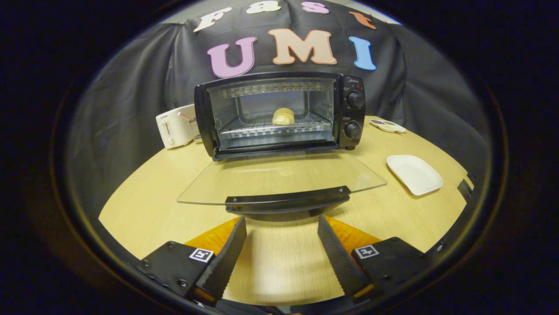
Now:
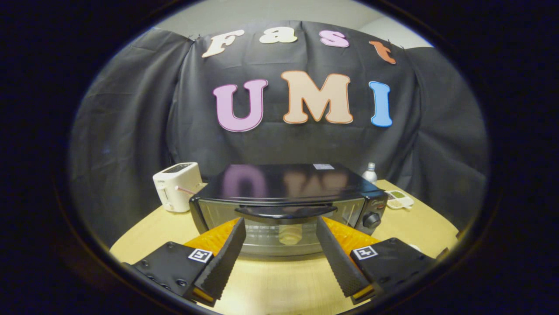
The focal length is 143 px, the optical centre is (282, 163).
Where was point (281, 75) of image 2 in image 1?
[267, 32]
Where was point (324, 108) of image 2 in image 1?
[309, 53]
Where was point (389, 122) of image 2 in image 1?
[373, 67]
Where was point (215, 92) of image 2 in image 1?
[209, 51]
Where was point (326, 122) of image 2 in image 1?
[312, 62]
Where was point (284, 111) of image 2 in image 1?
[273, 56]
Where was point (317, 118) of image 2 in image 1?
[303, 59]
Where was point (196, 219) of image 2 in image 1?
[201, 105]
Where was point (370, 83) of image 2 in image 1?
[350, 37]
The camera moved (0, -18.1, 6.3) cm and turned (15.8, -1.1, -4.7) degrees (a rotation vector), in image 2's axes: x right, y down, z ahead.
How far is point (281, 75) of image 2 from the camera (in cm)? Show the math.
In image 1: (267, 32)
Lens distortion: too large to triangulate
Depth ≈ 57.4 cm
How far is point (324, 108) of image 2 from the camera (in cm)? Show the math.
In image 1: (309, 53)
Lens distortion: too large to triangulate
Depth ≈ 60.8 cm
